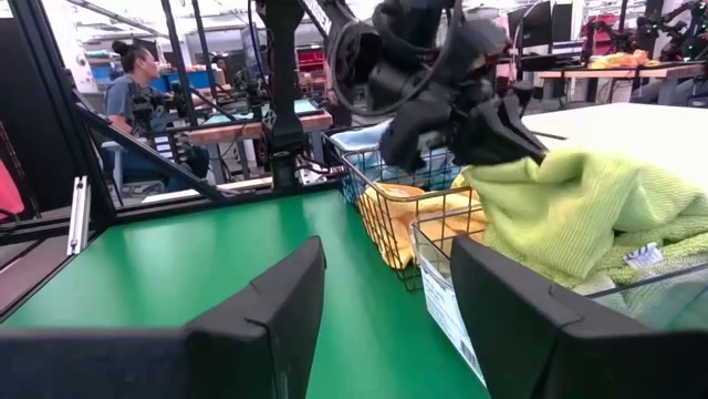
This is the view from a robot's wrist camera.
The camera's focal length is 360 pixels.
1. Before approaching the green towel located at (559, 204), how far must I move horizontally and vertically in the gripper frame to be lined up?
14 cm right; 4 cm down
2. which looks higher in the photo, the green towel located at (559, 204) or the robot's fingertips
the green towel located at (559, 204)
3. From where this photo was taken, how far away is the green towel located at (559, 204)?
25 cm
